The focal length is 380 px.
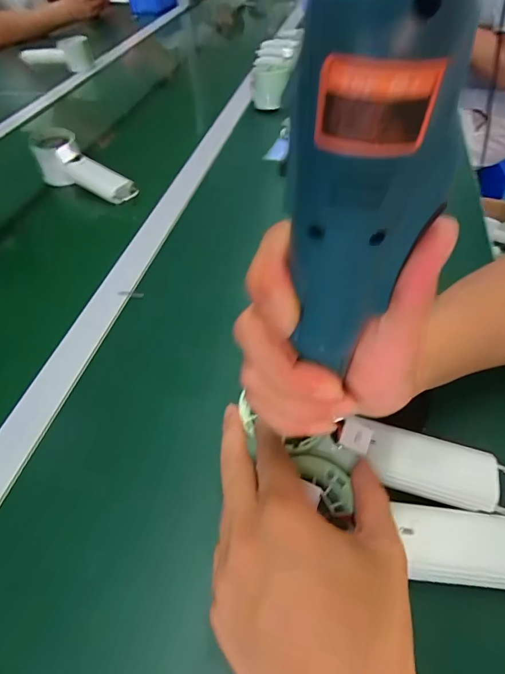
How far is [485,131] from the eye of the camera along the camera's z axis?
0.916 m

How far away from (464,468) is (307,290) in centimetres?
20.4

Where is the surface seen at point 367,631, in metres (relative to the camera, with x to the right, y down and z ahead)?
(0.047, 0.120, 0.155)

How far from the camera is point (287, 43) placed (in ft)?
2.809

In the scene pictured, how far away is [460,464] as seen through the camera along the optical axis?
257mm

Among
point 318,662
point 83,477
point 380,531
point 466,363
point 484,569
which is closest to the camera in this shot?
point 318,662

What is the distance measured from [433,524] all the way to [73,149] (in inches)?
24.90

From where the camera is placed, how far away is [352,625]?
0.155 m

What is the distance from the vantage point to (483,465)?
0.259m

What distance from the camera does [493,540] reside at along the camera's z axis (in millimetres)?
229

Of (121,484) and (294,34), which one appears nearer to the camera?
(121,484)

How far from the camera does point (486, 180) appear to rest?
59.42 inches

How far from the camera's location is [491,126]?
907 mm

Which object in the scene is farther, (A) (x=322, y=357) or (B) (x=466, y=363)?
(B) (x=466, y=363)

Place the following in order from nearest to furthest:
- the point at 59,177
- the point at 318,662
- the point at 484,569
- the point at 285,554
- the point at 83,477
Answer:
the point at 318,662 < the point at 285,554 < the point at 484,569 < the point at 83,477 < the point at 59,177

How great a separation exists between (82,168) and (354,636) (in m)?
0.618

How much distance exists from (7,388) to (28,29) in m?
1.082

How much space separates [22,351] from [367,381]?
40.47 inches

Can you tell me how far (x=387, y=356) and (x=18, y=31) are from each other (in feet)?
5.132

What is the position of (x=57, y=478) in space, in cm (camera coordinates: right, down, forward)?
(-24.4, 17.7, 47.5)

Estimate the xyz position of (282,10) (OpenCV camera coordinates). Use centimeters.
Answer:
(11.9, -129.6, 150.4)

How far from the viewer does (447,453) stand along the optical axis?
0.853ft

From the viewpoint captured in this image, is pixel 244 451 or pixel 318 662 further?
pixel 244 451
